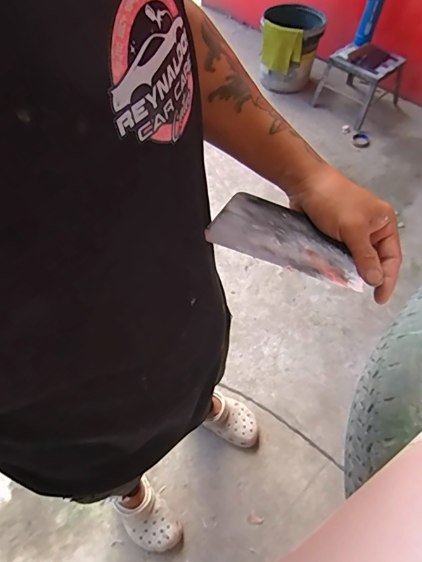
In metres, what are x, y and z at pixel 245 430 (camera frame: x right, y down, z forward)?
(0.099, 0.426, 1.163)

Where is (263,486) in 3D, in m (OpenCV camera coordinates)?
(0.143, 0.560, 1.117)

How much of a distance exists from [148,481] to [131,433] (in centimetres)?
82.0

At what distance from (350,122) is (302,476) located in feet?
5.12

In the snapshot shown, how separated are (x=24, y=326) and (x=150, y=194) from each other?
0.464 ft

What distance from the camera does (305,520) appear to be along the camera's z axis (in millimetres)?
1043

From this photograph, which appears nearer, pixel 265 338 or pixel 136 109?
pixel 136 109

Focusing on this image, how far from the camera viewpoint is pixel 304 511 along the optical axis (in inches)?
41.72

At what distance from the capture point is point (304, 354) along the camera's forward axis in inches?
53.14

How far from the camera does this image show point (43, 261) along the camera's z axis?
1.066 ft

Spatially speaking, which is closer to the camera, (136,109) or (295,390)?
(136,109)

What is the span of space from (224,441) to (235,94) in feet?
3.40

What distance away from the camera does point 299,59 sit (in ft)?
6.13

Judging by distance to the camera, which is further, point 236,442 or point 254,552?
point 236,442

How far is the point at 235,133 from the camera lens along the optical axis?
0.39 metres

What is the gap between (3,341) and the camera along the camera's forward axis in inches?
11.72

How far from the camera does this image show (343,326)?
1.38 metres

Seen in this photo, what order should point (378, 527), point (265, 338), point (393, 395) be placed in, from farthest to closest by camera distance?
point (265, 338)
point (393, 395)
point (378, 527)

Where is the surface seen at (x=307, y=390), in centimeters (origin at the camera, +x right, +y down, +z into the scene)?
(29.6, 33.7, 126.4)

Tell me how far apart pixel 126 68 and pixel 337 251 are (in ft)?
0.84

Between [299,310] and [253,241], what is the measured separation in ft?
3.61

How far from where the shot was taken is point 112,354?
316 mm

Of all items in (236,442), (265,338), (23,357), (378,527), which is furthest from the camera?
(265,338)
